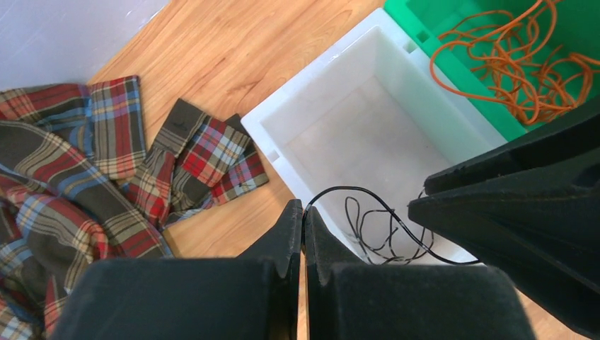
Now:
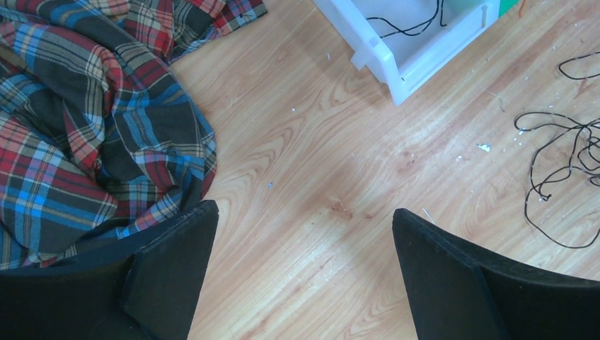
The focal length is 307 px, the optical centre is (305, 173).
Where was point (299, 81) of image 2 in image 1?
hidden
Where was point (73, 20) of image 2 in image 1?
[76, 191]
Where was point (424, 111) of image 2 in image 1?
hidden
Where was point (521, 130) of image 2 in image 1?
out of view
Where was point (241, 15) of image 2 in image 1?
[240, 184]
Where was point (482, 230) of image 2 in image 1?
out of view
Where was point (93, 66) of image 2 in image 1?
[78, 241]
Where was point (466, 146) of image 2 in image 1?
out of view
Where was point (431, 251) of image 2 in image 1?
on the gripper
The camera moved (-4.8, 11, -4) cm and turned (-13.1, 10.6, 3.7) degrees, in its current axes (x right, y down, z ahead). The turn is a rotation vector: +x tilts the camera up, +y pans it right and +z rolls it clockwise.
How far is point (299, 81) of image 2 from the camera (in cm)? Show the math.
In image 1: hidden, so can't triangulate
Estimated depth ≈ 31.5 cm
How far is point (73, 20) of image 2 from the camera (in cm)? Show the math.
In image 1: (76, 191)
Lens distortion: small
With the camera's turn undone = (76, 191) rotated by (13.1, -10.6, -3.7) degrees = (-31, 137)
Shift in y = 137 - 20 = 117 px
Pixels from centre = 137 - 173 = -36 px
Depth = (focal length × move down - pixels from centre × move ahead) / shift = (307 × 11 - (-36) × (-4)) / 117 = (3377 - 144) / 117 = 3233 / 117 = 27.6 cm
